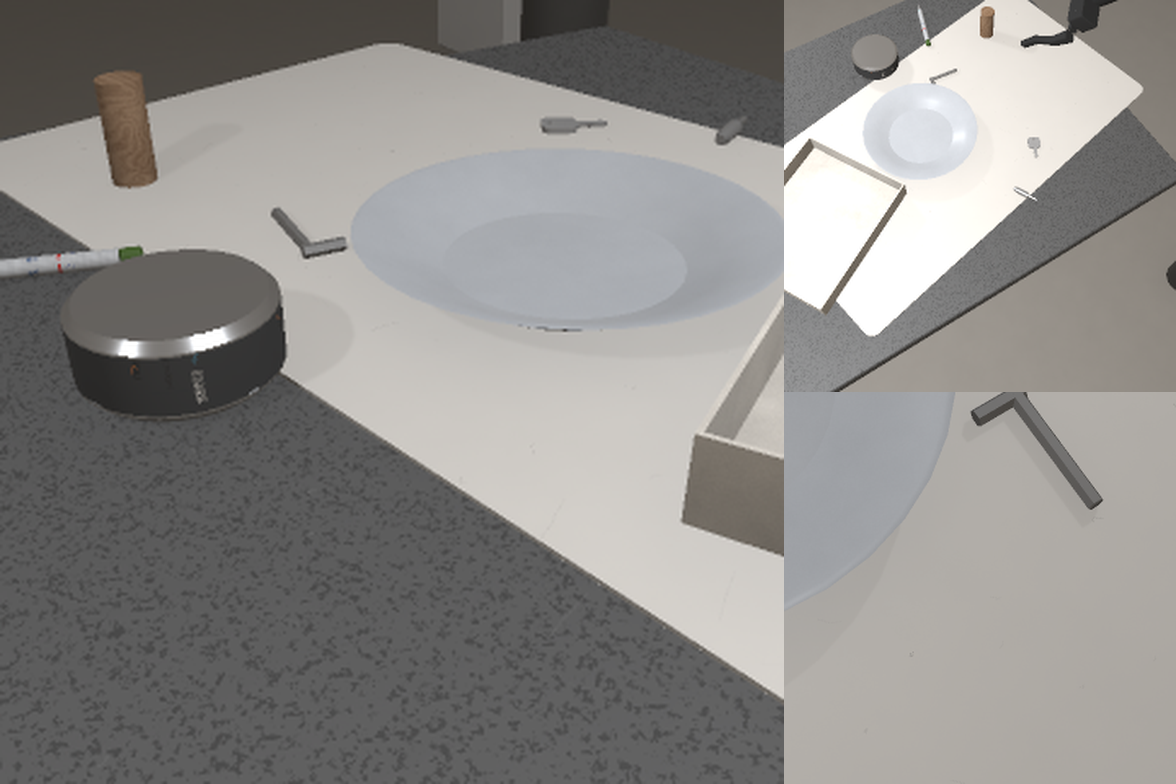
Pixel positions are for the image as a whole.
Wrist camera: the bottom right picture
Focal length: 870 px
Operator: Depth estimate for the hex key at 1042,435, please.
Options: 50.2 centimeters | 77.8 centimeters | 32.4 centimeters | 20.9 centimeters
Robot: 32.4 centimeters
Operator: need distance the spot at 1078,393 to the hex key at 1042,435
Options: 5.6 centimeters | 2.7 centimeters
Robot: 2.7 centimeters
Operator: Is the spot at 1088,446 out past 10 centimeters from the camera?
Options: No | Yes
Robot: Yes
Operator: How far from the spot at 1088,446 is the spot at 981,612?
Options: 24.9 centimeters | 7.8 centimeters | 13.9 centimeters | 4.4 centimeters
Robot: 7.8 centimeters
